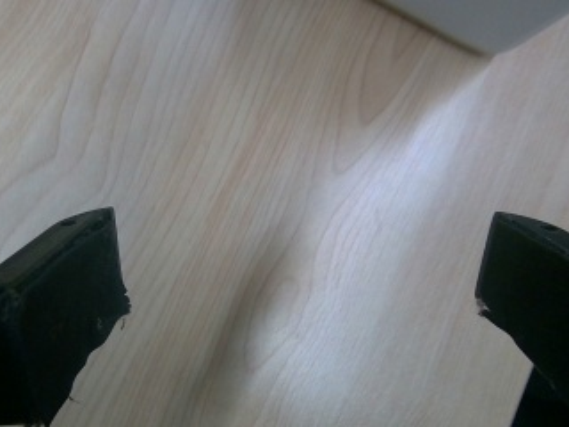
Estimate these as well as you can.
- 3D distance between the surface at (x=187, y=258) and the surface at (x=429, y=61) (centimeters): 15
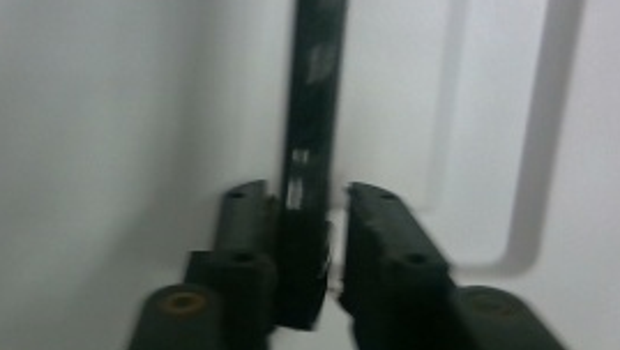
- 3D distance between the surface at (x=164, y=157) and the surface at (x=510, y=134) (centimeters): 7
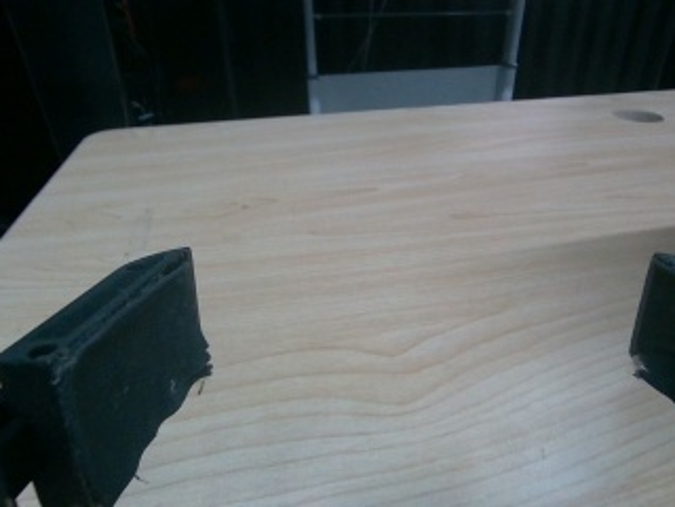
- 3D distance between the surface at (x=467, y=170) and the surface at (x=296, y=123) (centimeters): 19
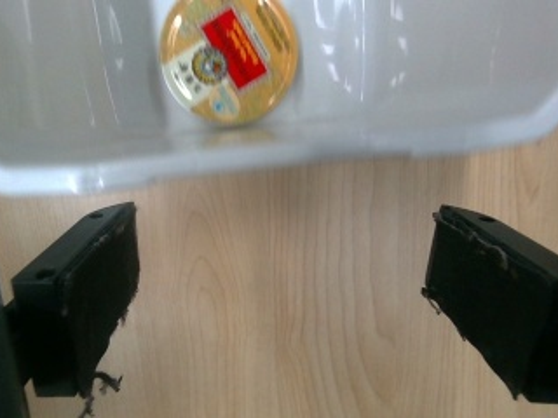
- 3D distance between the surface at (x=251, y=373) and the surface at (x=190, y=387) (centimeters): 4
